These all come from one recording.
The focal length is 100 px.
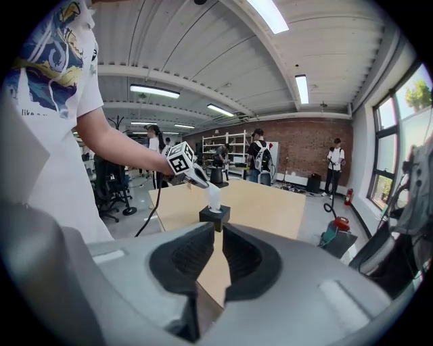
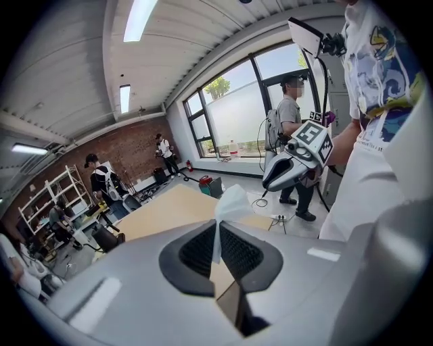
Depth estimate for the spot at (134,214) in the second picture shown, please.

That's 77 cm.

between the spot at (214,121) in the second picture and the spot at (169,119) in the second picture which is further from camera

The spot at (169,119) in the second picture sits farther back.

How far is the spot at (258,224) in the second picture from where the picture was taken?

I'd say 43 cm.

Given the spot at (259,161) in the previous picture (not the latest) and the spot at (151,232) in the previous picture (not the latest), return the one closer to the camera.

It looks like the spot at (151,232) in the previous picture (not the latest) is nearer.

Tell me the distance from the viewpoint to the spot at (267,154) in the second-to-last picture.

It's roughly 169 cm from the lens.

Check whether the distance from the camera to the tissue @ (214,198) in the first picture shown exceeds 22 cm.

Yes

